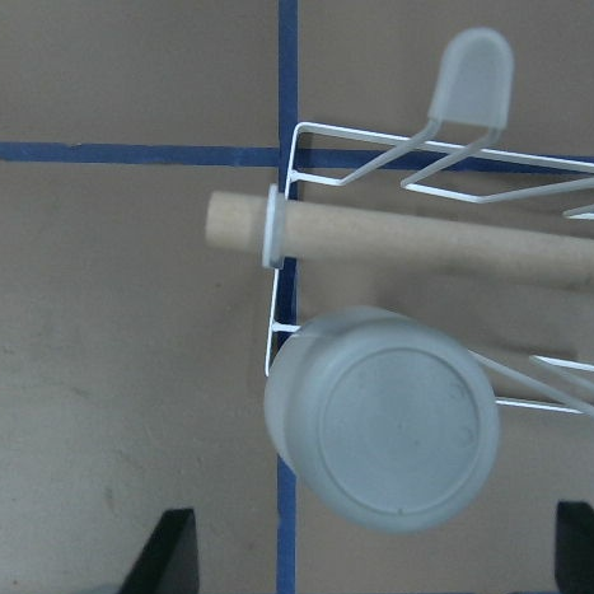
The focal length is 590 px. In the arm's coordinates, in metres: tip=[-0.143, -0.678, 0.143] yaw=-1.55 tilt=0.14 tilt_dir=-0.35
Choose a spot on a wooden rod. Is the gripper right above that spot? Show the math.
Wooden rod: pixel (321, 232)
Where the gripper would land: (371, 518)
Error right in the picture ≈ -0.013 m
Error up in the picture ≈ 0.074 m
Picture right, in the arm's axes = (cos(yaw), sin(yaw)) = (cos(-1.55), sin(-1.55)) = (0.021, -1.000)
Picture up, in the arm's axes = (-sin(yaw), cos(yaw)) = (1.000, 0.021)
Move = error right × picture right + error up × picture up = -0.013 × (0.021, -1.000) + 0.074 × (1.000, 0.021) = (0.074, 0.015) m
Goal = tip + move = (-0.143, -0.678) + (0.074, 0.015) = (-0.069, -0.663) m
Distance to move = √(0.074² + 0.015²) = 0.076 m
Lined up (within 0.02 m)? 0.076 ≥ 0.02, so no
